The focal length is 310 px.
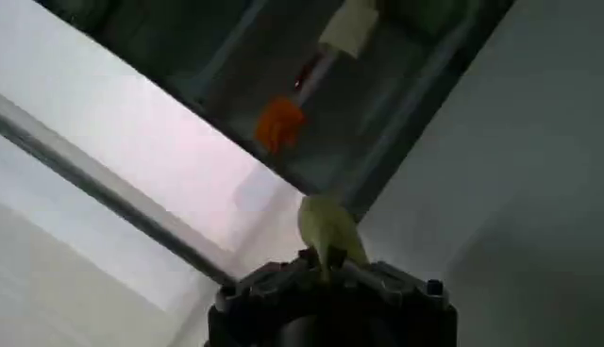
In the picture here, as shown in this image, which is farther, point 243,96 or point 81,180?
point 81,180

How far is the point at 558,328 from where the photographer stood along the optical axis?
19.6 cm

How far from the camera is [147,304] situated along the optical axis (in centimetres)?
177.9

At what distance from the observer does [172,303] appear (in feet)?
5.87

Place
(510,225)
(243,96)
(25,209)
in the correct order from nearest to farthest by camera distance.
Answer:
(510,225) → (243,96) → (25,209)

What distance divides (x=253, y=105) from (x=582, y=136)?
1403 mm

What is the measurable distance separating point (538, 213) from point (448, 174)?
0.608 ft

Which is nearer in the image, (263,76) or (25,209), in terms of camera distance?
(263,76)

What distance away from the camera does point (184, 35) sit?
1.54 metres

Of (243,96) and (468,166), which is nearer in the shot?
(468,166)

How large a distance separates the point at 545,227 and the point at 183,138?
1.70 metres

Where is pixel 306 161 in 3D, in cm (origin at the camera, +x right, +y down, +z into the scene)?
(1.5, -7.7, 153.5)

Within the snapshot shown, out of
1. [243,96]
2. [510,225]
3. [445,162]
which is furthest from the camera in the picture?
[243,96]

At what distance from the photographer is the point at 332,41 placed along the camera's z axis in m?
1.16

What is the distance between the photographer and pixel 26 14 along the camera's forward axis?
1.60 metres

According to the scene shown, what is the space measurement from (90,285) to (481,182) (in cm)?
207.5

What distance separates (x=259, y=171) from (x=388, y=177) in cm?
69.2

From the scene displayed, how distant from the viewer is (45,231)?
1717mm

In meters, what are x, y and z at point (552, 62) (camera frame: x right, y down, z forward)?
(0.316, -0.145, 0.391)

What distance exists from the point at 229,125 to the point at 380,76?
0.79 metres

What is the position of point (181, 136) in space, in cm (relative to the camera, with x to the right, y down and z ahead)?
(-66.5, -22.5, 170.1)

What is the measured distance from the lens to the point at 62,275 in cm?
173.7

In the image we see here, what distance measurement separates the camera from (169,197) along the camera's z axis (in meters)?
1.74
